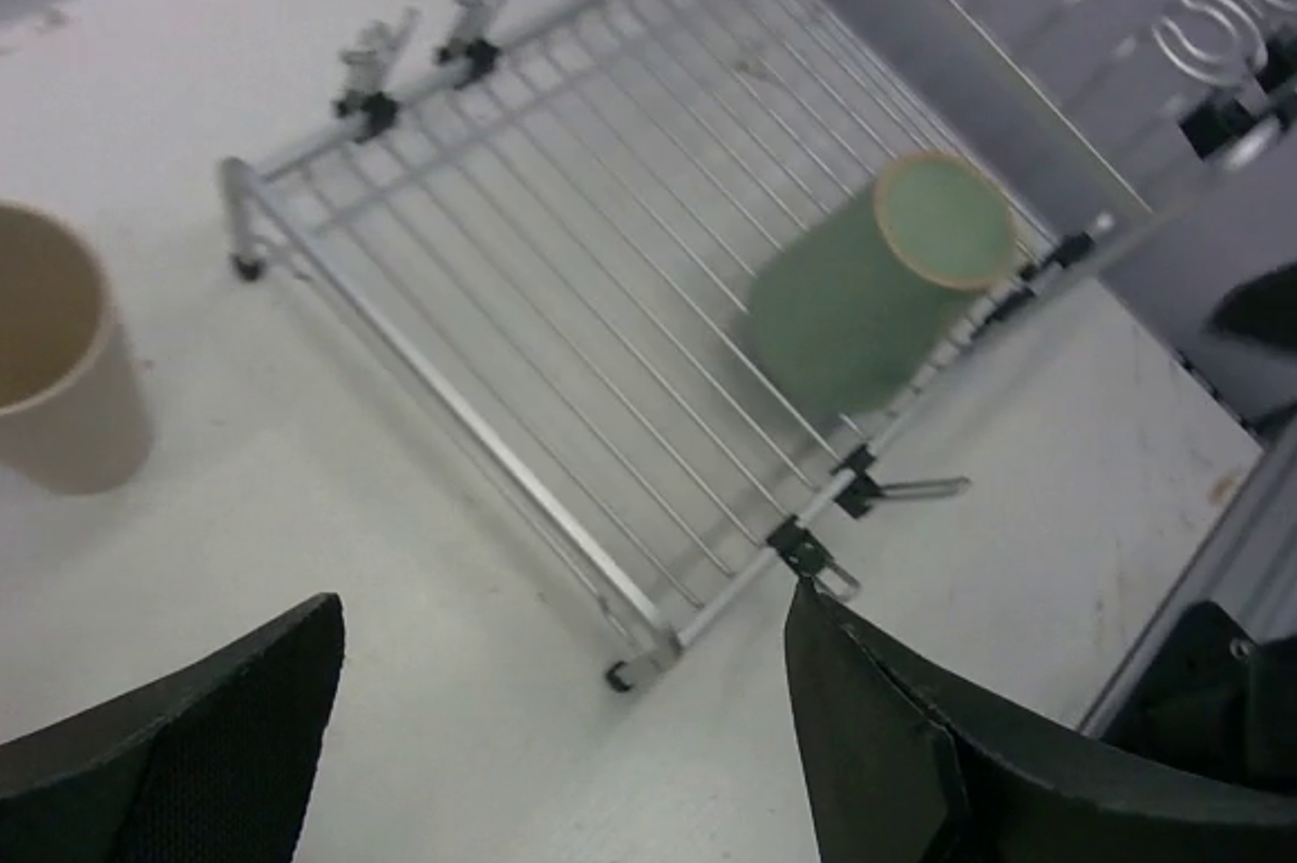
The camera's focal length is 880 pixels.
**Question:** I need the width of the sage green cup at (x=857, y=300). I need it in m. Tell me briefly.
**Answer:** The width of the sage green cup at (x=857, y=300) is 0.081 meters.

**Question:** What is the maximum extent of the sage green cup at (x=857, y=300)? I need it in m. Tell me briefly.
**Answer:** The longest measurement of the sage green cup at (x=857, y=300) is around 0.142 meters.

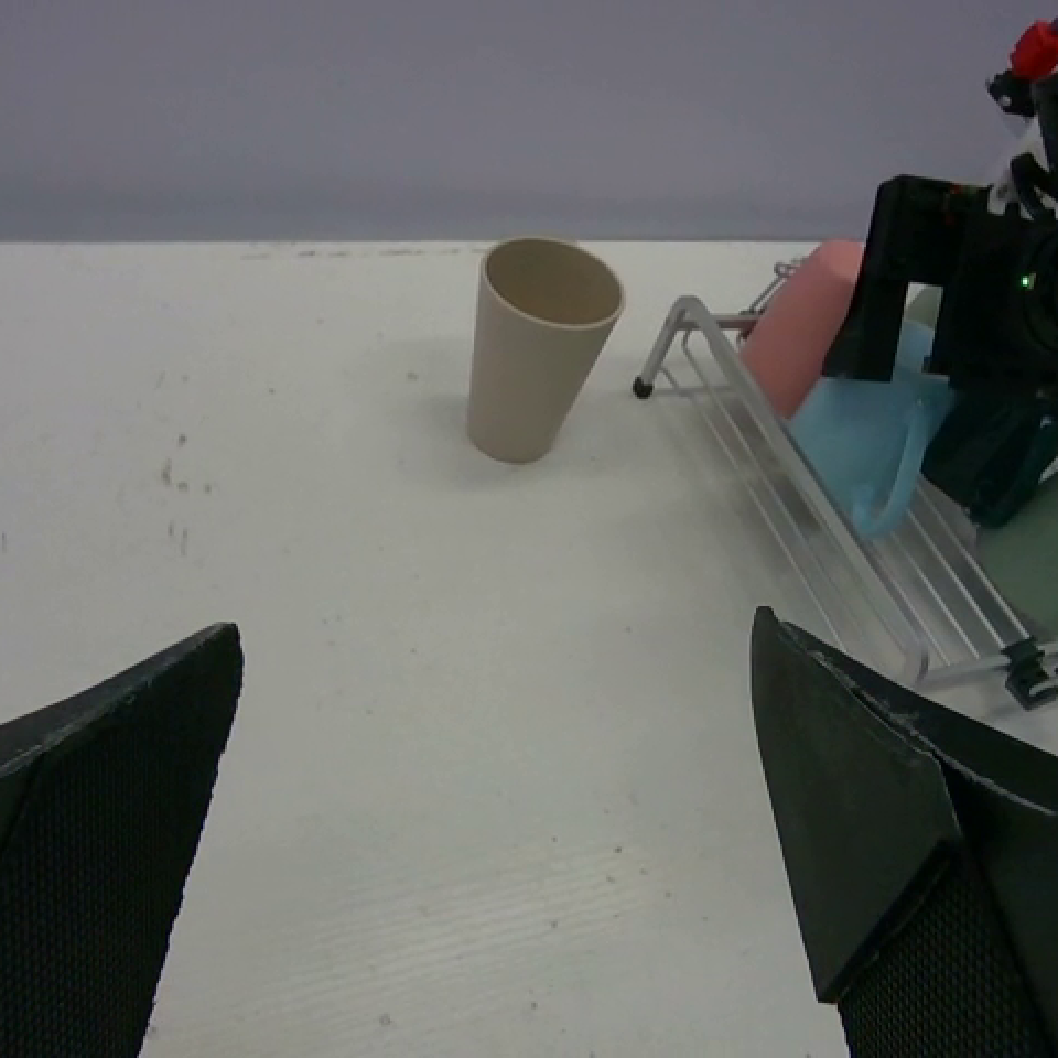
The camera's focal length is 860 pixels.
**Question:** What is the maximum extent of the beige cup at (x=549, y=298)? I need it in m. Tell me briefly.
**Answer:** The longest measurement of the beige cup at (x=549, y=298) is around 0.140 meters.

